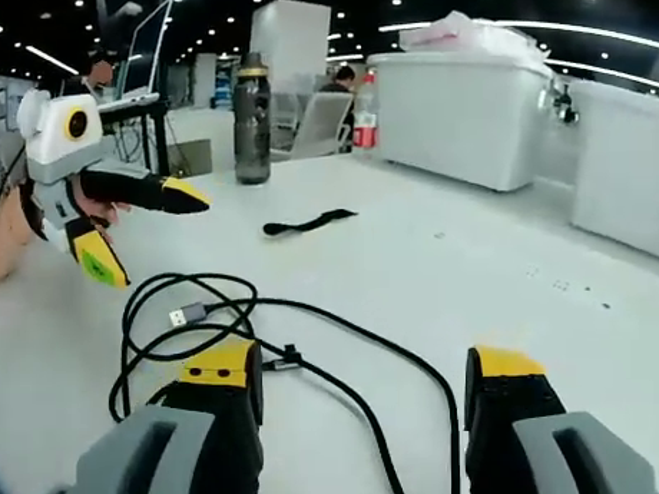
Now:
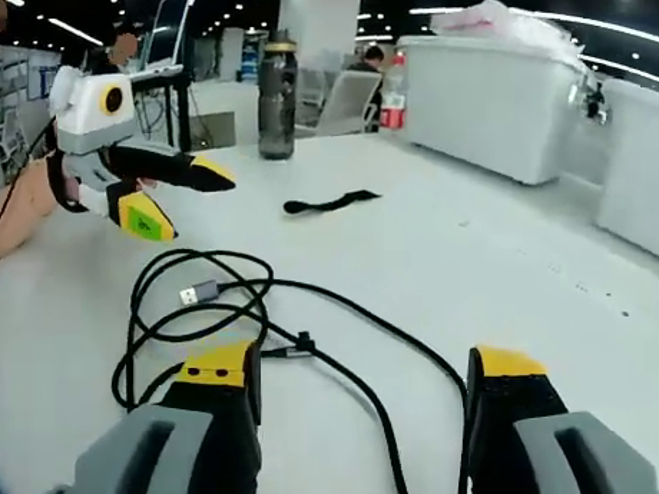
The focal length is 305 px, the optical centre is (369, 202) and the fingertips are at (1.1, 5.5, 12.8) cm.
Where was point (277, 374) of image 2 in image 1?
[268, 384]
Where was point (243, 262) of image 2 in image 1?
[228, 283]
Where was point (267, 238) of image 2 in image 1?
[248, 260]
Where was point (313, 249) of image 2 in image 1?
[294, 269]
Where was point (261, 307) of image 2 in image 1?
[247, 324]
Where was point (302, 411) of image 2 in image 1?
[295, 420]
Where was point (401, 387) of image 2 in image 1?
[390, 394]
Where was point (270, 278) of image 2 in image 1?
[254, 297]
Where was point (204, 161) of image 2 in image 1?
[178, 184]
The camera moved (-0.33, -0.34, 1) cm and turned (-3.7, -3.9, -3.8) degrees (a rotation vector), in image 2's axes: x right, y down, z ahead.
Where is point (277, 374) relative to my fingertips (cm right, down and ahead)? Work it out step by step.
Same point in image 1: (268, 384)
Lens distortion: too large to triangulate
Depth ≈ 15.7 cm
Right of the camera ≈ -5.6 cm
Down from the camera ≈ 10.5 cm
From the fingertips = (right, down, depth) - fingertips = (-5.6, 10.5, 15.7) - (1.1, 5.5, 12.8) = (-6.7, 5.0, 2.9) cm
Between the fingers? no
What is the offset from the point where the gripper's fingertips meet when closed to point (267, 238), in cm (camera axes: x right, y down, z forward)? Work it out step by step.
Same point in image 1: (248, 260)
Lens distortion: small
Corrected for the turn = (248, 260) rotated by (3.7, 3.9, 3.8) degrees = (270, 231)
Parallax in y = 231 - 238 = -7 px, too small to triangulate
Depth ≈ 29.8 cm
Right of the camera ≈ -10.5 cm
Down from the camera ≈ 3.7 cm
From the fingertips = (right, down, depth) - fingertips = (-10.5, 3.7, 29.8) - (1.1, 5.5, 12.8) = (-11.6, -1.8, 17.0) cm
Between the fingers? no
